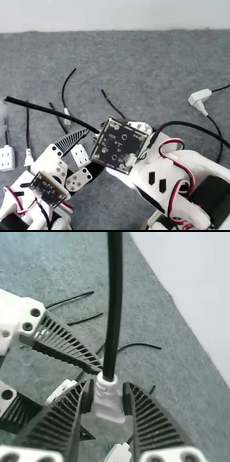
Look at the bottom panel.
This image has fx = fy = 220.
Looking at point (x=196, y=284) and the white two-prong plug at (x=106, y=405), the one further back is point (x=196, y=284).
Looking at point (x=176, y=302) and point (x=45, y=440), the one further back is point (x=176, y=302).
Looking at point (x=64, y=349) and point (x=66, y=284), the one further back is point (x=66, y=284).
The photo places point (x=201, y=341) at a depth of 547 mm.
The scene depth at point (x=228, y=320) is 480 mm.
Measured point to point, the white two-prong plug at (x=106, y=405) and point (x=45, y=440) are 47 mm apart.
The segment joining point (x=66, y=284) and point (x=176, y=302) has a length of 294 mm.
The Euclidean distance from point (x=201, y=341) to point (x=196, y=284) measures 143 mm.
